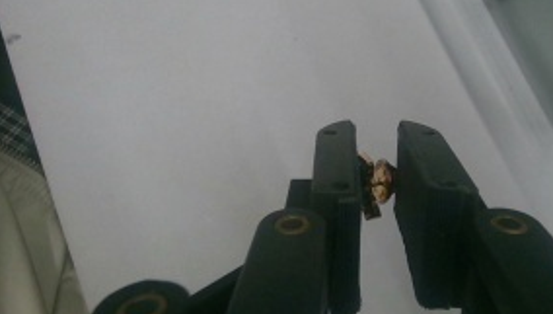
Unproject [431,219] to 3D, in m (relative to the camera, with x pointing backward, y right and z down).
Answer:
(-0.073, 0.028, 0.011)

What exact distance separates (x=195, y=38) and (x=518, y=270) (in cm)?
14.8

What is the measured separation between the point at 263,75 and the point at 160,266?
80mm

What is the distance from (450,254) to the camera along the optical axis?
74 millimetres

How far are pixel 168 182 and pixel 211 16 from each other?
68mm

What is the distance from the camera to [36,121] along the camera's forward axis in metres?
0.169

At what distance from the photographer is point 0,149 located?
20.6cm

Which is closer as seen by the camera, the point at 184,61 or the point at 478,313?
the point at 478,313

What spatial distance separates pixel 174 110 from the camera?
0.168 meters

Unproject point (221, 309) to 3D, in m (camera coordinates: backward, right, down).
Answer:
(-0.067, -0.008, 0.023)

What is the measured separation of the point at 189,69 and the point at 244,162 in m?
0.043

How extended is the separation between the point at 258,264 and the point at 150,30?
13.7 centimetres

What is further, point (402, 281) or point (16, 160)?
point (16, 160)

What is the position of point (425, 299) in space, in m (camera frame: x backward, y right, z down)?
(-0.078, 0.028, 0.026)

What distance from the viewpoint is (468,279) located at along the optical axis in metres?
0.072

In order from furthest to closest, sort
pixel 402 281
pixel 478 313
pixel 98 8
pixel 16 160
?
pixel 16 160 → pixel 98 8 → pixel 402 281 → pixel 478 313

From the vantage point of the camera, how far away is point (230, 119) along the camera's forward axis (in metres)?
0.166

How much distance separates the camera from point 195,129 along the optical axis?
166mm

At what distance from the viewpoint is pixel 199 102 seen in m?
0.168

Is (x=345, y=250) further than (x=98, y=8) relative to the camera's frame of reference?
No

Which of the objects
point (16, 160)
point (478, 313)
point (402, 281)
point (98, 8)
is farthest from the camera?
point (16, 160)

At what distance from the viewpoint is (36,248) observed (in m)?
0.215
